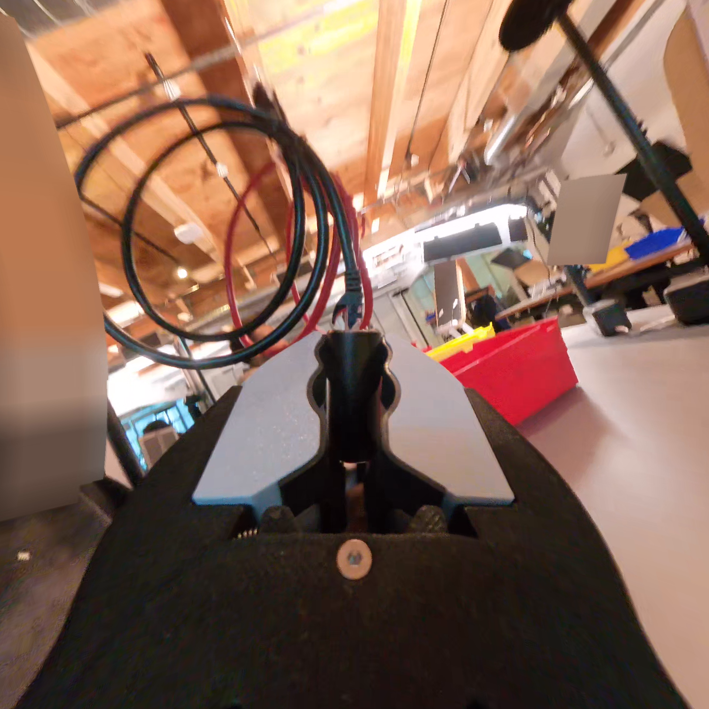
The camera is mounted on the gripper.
Depth reading at the point at <691, 408>? Answer: about 26.7 cm
Along the viewing direction, how far away is the point at <117, 23>? Answer: about 181.2 cm
Does the point at <685, 496> or the point at <689, 215> sit farther from the camera? Answer: the point at <689, 215>
Which is closest to the camera between the point at <103, 149> and the point at <575, 314>? Answer: the point at <103, 149>
Give me the depth of the point at <131, 147>. Answer: about 254.5 cm
dist the point at <117, 23> to the point at <685, 496>? Answer: about 313.3 cm
Tell me the distance between the point at <131, 147> and the point at <689, 215>. Answer: about 370.1 cm
